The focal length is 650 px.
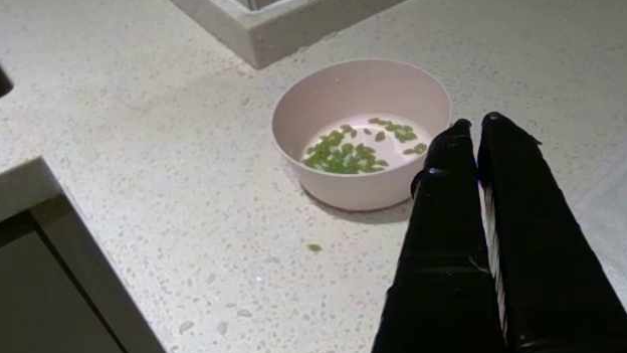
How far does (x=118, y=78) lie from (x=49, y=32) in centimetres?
12.3

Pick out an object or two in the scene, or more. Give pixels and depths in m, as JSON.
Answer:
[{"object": "bowl", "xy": [350, 191], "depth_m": 0.403}]

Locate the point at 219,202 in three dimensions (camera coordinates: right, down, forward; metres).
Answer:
(-0.062, 0.018, 0.459)

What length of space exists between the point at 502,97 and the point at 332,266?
0.201 m

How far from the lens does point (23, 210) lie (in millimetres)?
568

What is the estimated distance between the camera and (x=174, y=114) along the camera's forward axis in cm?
54.1

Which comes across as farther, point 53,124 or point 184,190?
point 53,124

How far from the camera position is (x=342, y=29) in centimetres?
59.7

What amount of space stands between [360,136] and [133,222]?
165 mm

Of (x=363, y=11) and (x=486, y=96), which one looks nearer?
(x=486, y=96)

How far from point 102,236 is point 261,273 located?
116 millimetres

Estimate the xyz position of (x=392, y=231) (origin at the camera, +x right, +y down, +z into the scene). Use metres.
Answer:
(0.050, 0.036, 0.411)

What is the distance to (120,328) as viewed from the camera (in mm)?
684

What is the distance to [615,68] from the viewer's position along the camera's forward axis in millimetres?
495

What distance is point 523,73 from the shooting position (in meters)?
0.510

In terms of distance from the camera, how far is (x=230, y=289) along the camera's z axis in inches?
15.87

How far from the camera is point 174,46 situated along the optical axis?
616mm
